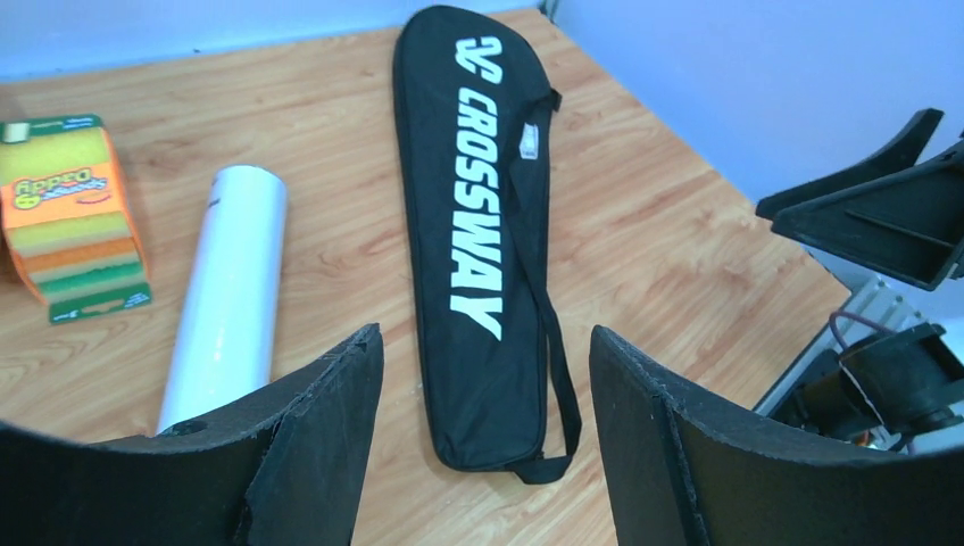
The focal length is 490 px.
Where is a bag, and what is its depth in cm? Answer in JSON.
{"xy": [476, 99], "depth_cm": 64.8}
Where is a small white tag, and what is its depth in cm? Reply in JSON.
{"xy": [530, 131], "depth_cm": 62.7}
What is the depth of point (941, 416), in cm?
40.2
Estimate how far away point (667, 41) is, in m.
0.799
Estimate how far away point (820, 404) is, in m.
0.494
